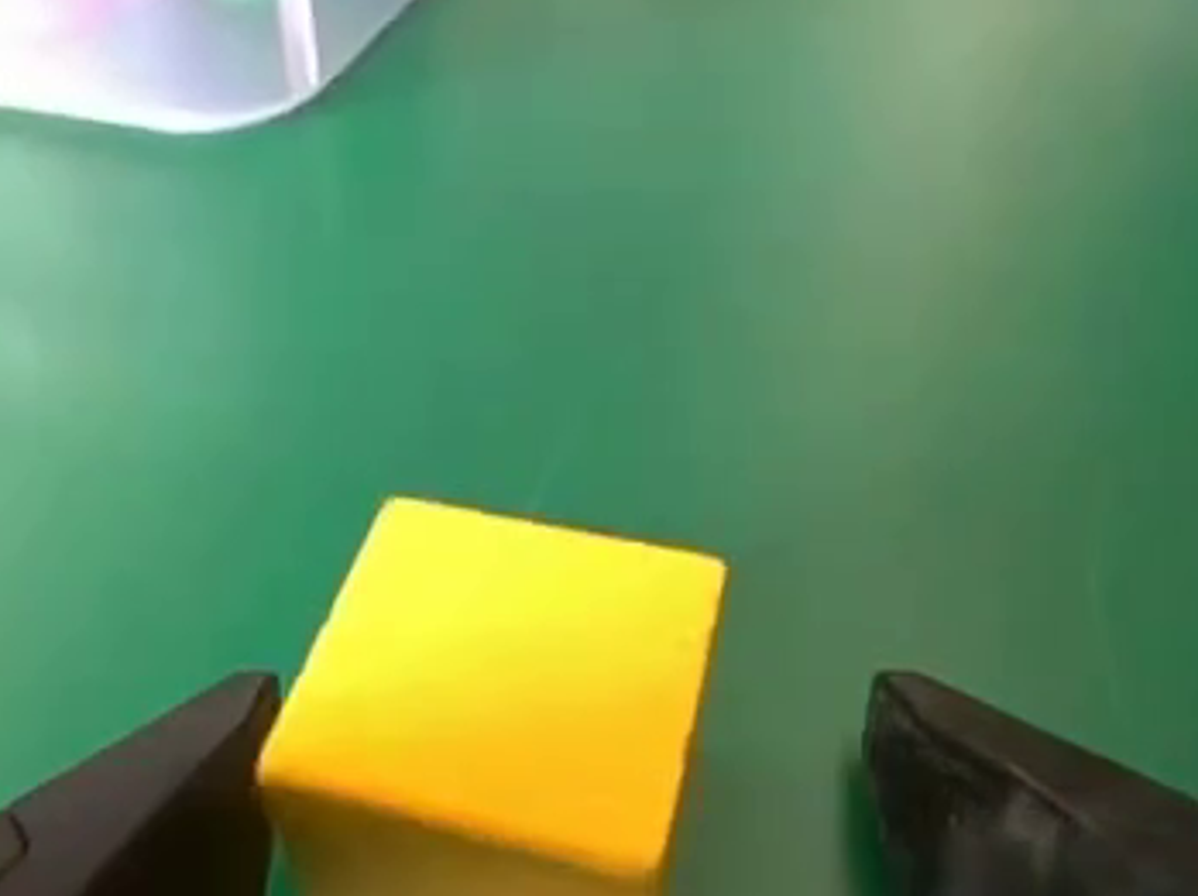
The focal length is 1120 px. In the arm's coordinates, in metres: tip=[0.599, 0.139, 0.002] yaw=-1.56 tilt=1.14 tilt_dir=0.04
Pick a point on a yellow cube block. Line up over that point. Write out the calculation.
Yellow cube block: pixel (496, 750)
Spot straight below the gripper: (587, 729)
Offset right in the picture: about -0.008 m
Offset up in the picture: about -0.021 m
Picture right, in the arm's axes = (cos(yaw), sin(yaw)) = (cos(-1.56), sin(-1.56)) = (0.011, -1.000)
Picture up, in the arm's axes = (-sin(yaw), cos(yaw)) = (1.000, 0.011)
Move = offset right * picture right + offset up * picture up = -0.008 * (0.011, -1.000) + (-0.021) * (1.000, 0.011) = (-0.021, 0.008) m
New position = tip + move = (0.599, 0.139) + (-0.021, 0.008) = (0.578, 0.147) m
Length of the move = sqrt((-0.021)^2 + 0.008^2) = 0.022 m
Already lined up (within 0.02 m)? 0.022 >= 0.02, so no
